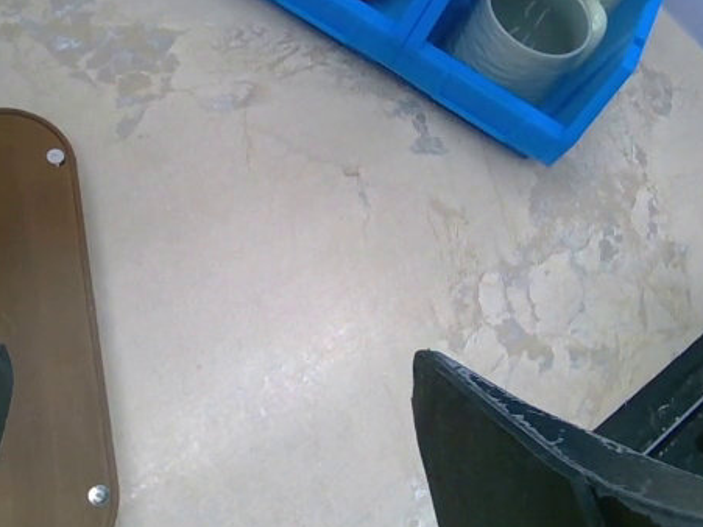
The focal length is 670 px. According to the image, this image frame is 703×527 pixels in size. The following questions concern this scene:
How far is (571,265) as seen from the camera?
57.1 cm

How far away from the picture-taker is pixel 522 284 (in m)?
0.548

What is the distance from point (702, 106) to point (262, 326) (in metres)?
0.503

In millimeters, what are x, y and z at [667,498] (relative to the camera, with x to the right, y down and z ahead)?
(32, 24, 76)

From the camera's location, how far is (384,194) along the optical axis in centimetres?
54.0

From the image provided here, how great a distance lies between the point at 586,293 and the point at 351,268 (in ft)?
0.639

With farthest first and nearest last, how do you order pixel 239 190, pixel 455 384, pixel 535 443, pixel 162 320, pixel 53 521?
pixel 239 190
pixel 162 320
pixel 53 521
pixel 455 384
pixel 535 443

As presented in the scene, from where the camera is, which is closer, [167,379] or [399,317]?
[167,379]

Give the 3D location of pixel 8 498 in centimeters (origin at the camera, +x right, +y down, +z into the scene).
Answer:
(-18.7, 12.8, 34.3)

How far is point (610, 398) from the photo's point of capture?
0.533 meters

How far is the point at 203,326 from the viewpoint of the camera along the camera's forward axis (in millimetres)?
447

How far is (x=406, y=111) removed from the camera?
581mm

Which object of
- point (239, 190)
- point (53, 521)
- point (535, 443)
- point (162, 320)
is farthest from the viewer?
point (239, 190)

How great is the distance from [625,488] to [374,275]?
0.428 metres

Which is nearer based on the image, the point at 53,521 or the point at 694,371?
the point at 53,521

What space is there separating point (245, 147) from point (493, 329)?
0.232m

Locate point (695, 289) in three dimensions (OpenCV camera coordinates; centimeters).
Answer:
(27.9, 2.1, 60.4)

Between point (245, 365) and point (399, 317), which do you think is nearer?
point (245, 365)

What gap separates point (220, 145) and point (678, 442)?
0.402m

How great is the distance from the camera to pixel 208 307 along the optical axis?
45.4 cm

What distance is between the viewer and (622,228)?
0.606 meters

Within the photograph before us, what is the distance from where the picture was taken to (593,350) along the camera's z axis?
1.790 ft

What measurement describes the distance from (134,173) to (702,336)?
0.465 m
